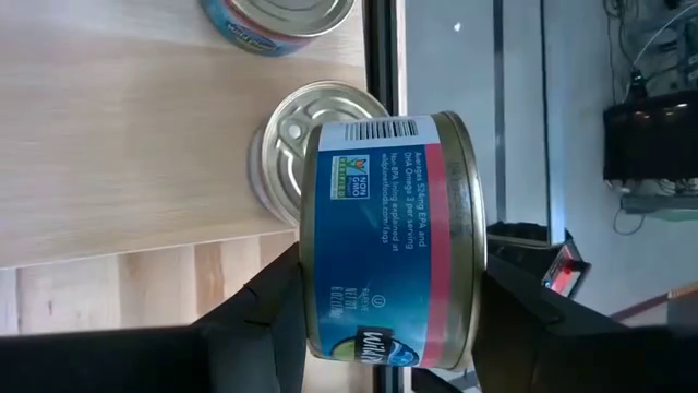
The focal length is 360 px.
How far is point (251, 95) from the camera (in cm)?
21.4
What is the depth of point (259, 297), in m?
0.07
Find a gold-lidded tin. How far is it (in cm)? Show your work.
Pixel: (328, 102)
Opposite edges: (260, 199), (351, 86)
Size in the image = √((351 - 260)² + (199 - 86)²) = 145 px
True size ≈ 8.1 cm
Depth = focal length × true size / size in the image = 360 × 8.1 / 145 = 20.1 cm
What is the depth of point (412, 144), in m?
0.09
